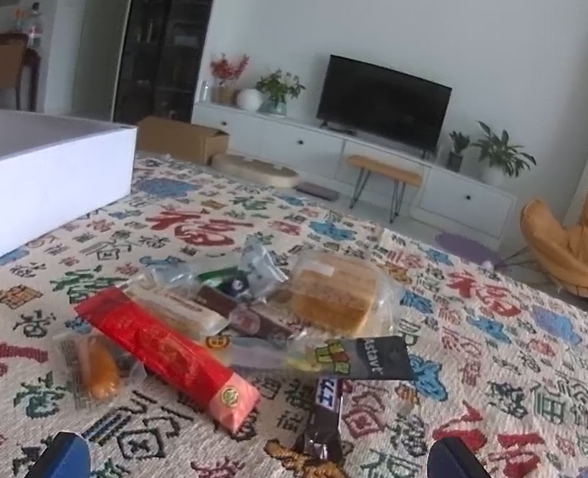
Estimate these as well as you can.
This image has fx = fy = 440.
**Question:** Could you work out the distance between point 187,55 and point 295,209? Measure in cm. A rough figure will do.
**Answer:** 297

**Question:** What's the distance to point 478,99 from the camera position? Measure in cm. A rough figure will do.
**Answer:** 277

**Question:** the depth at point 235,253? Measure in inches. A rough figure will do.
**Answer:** 20

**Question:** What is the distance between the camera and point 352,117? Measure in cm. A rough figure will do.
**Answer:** 306

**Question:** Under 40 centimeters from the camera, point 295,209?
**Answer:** No.

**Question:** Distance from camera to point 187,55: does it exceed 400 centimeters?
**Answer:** No.

